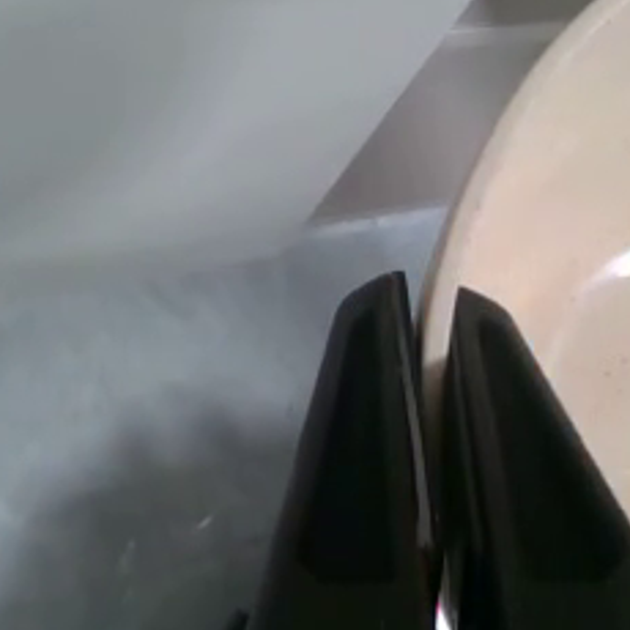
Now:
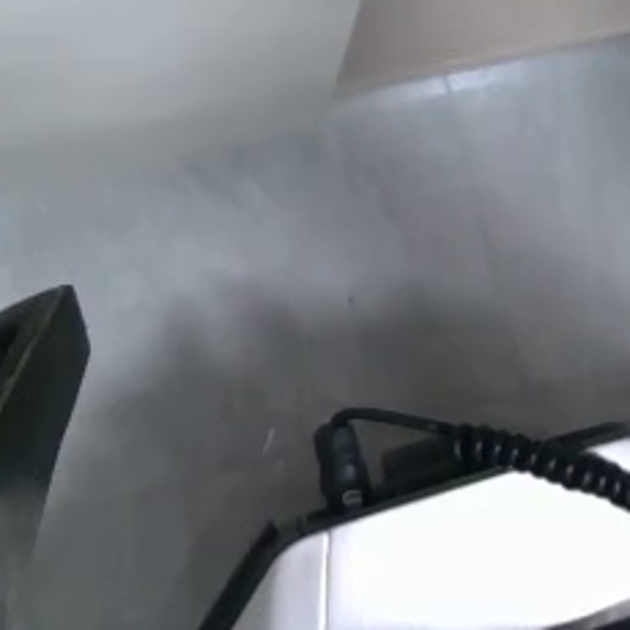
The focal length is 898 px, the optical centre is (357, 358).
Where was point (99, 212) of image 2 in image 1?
[61, 322]
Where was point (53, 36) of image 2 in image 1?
[105, 181]
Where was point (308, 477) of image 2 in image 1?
[247, 576]
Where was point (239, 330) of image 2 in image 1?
[187, 436]
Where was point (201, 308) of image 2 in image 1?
[153, 414]
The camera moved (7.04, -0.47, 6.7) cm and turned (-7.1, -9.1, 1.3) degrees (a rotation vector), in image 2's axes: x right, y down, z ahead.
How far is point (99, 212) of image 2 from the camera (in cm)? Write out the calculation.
Match in image 1: (61, 322)
Lens distortion: small
Without the rotation = (61, 322) rotated by (7.1, 9.1, -1.3) degrees = (208, 218)
Parallax in x = 208 - 99 = 109 px
Pixels from centre = 208 - 357 = -149 px
Depth = (focal length * move right - pixels from centre * move ahead) / parallax = (898 * 7.04 - (-149) * 6.7) / 109 = (6321.92 - (-998.3)) / 109 = 7320.22 / 109 = 67.2 cm
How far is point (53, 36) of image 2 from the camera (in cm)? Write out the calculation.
Match in image 1: (105, 181)
Lens distortion: small
Without the rotation = (105, 181) rotated by (7.1, 9.1, -1.3) degrees = (243, 74)
Parallax in x = 243 - 53 = 190 px
Pixels from centre = 243 - 357 = -114 px
Depth = (focal length * move right - pixels from centre * move ahead) / parallax = (898 * 7.04 - (-114) * 6.7) / 190 = (6321.92 - (-763.8)) / 190 = 7085.72 / 190 = 37.3 cm
